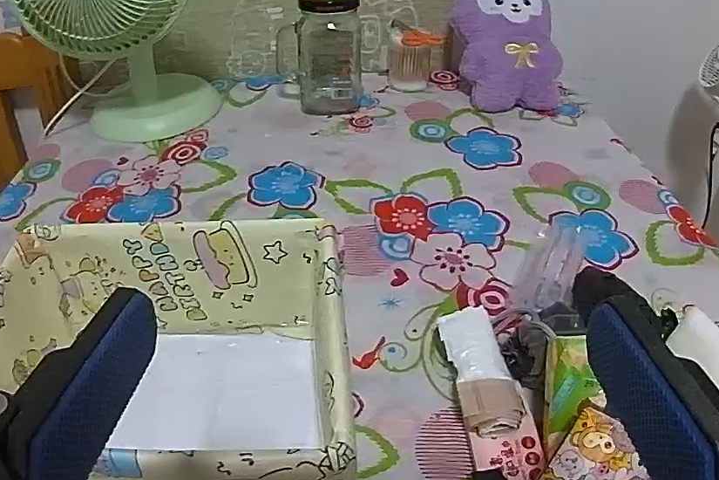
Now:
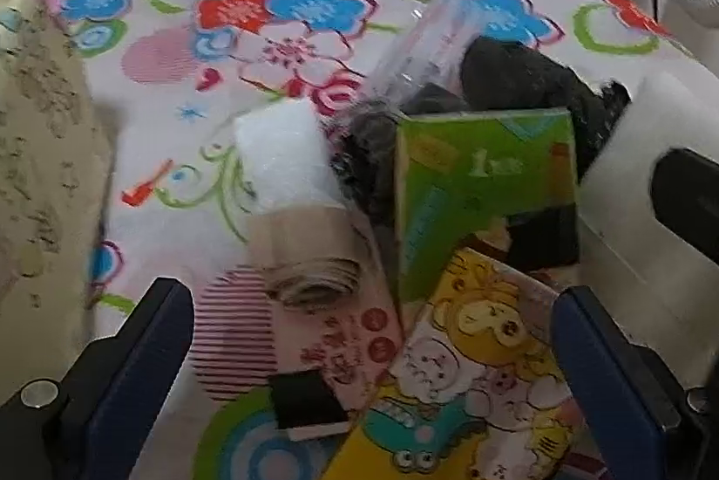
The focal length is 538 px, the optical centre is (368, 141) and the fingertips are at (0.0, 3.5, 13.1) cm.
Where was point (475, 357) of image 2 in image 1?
[591, 459]
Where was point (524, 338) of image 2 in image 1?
[613, 449]
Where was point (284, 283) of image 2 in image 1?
[483, 423]
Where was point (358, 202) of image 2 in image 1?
[516, 375]
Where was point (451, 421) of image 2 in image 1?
out of view
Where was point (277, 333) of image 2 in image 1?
[474, 450]
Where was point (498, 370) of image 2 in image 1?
[601, 464]
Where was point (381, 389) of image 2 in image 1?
[544, 475]
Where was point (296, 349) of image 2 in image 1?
[487, 458]
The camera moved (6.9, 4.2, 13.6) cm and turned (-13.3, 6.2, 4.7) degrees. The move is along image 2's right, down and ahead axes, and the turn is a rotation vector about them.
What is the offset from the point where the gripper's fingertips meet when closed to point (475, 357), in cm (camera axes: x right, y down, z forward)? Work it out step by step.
In image 1: (591, 459)
Lens distortion: too large to triangulate
Depth by eye ~ 12.0 cm
Right of the camera ~ 2.6 cm
Down from the camera ~ 5.2 cm
From the fingertips = (right, down, depth) - fingertips = (2.6, 5.2, 12.0) - (0.0, 3.5, 13.1) = (2.6, 1.7, -1.1) cm
Is that point where the fingertips would close? maybe
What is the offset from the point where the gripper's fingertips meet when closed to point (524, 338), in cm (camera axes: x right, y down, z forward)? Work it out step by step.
In image 1: (613, 449)
Lens distortion: too large to triangulate
Depth by eye ~ 11.9 cm
Right of the camera ~ 3.7 cm
Down from the camera ~ 4.7 cm
From the fingertips = (right, down, depth) - fingertips = (3.7, 4.7, 11.9) - (0.0, 3.5, 13.1) = (3.7, 1.2, -1.2) cm
Is that point where the fingertips would close? maybe
